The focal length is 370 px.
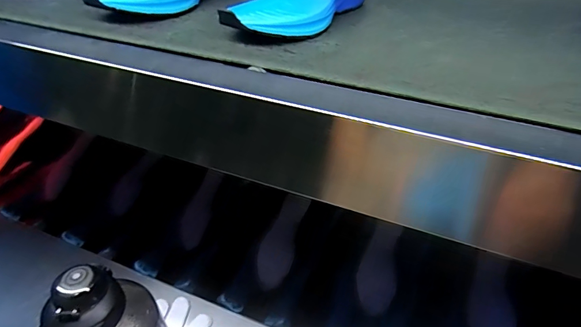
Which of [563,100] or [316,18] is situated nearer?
[563,100]

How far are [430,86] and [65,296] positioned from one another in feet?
1.348

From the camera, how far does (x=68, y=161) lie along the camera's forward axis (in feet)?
2.850

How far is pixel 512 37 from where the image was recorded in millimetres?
396

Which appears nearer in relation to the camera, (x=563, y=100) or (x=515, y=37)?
(x=563, y=100)

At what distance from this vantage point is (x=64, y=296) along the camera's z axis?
395mm

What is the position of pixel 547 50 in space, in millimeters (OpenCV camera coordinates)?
(267, -117, 369)

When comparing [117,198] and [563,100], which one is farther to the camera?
[117,198]

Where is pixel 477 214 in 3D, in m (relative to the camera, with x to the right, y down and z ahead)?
(0.213, 0.057, 0.407)

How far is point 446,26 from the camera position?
424mm

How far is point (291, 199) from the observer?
0.735 meters

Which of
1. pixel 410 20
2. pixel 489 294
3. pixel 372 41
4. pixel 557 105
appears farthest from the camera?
pixel 489 294

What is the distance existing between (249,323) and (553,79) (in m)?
0.502

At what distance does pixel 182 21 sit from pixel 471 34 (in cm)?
33.4

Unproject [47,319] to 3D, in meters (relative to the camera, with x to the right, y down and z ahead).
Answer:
(-0.239, 0.155, 0.385)

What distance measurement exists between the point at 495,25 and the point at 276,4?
0.847ft

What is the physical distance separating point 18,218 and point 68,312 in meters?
0.533

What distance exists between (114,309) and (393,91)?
1.174 ft

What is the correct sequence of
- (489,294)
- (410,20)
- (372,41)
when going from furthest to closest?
(489,294)
(410,20)
(372,41)

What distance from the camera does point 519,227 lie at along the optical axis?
39.3 centimetres

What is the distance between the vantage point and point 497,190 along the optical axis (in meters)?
0.398

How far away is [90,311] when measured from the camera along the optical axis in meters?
0.395

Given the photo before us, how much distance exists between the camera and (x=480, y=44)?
384mm
